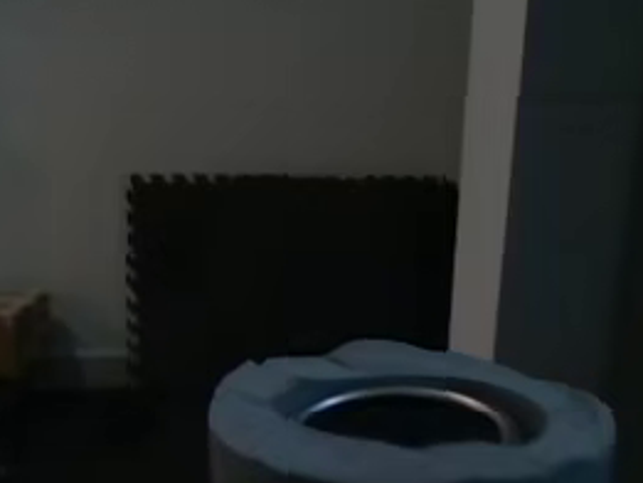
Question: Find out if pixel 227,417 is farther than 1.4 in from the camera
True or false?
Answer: True.

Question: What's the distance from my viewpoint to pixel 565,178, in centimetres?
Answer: 101.0 cm, roughly.

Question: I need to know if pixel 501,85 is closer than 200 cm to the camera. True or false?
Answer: True.

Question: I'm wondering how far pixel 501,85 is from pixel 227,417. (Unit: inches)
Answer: My estimate is 40.1 in.

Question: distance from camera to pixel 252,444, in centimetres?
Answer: I'd say 6.2 cm.

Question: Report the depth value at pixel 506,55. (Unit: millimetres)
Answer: The camera is 1038 mm from pixel 506,55.

